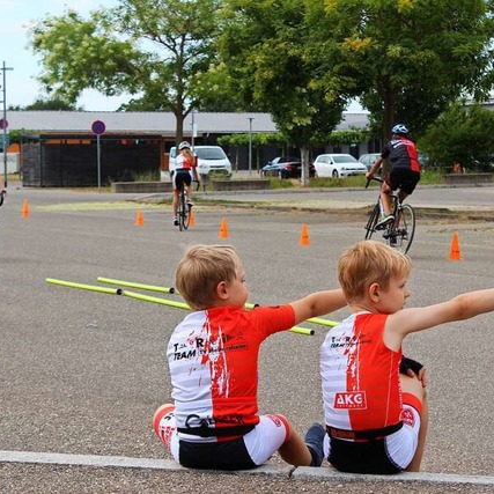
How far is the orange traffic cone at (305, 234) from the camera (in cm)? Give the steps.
Endpoints: (304, 223), (304, 246)
Actual size ≈ 35.0 cm
Apparent size = 246 - 223 = 23 px
Focal length ≈ 1220 px
Depth = focal length · actual size / apparent size = 1220 · 35.0 / 23 = 1856.5 cm
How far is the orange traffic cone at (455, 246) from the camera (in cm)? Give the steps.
Endpoints: (455, 231), (455, 260)
Actual size ≈ 37.5 cm
Apparent size = 260 - 231 = 29 px
Depth = focal length · actual size / apparent size = 1220 · 37.5 / 29 = 1577.6 cm
